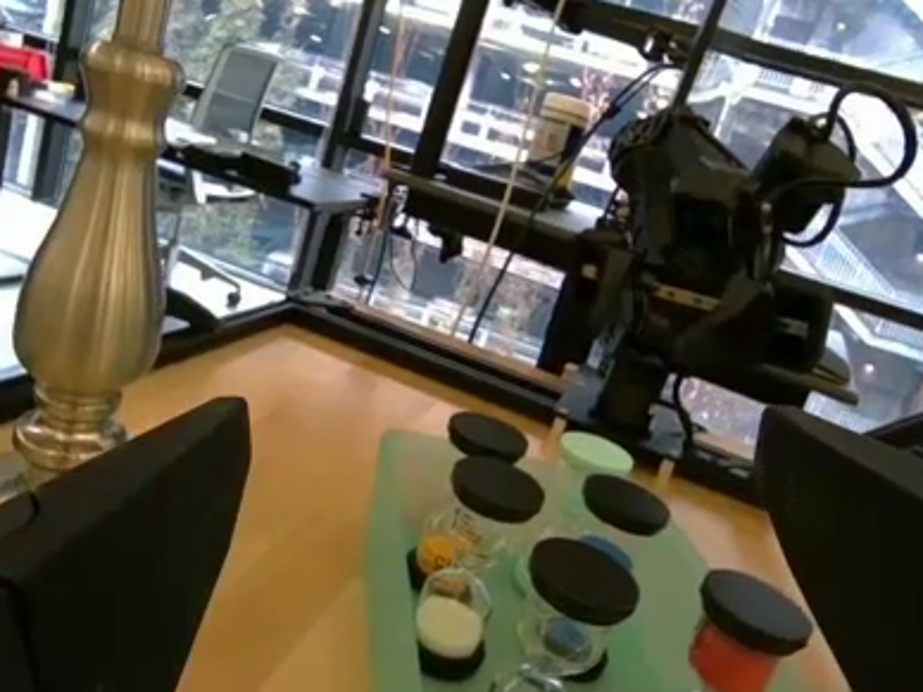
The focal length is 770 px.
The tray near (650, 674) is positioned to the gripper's right.
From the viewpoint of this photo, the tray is 42.6 cm away.
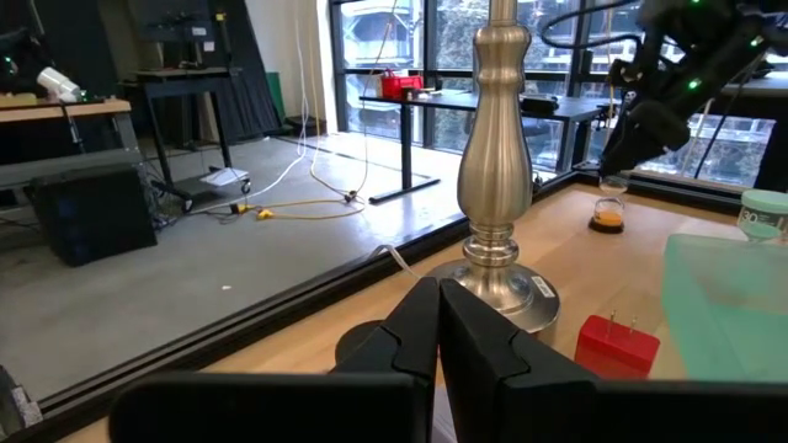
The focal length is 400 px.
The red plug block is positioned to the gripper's right.
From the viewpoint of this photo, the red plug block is 26.2 cm away.
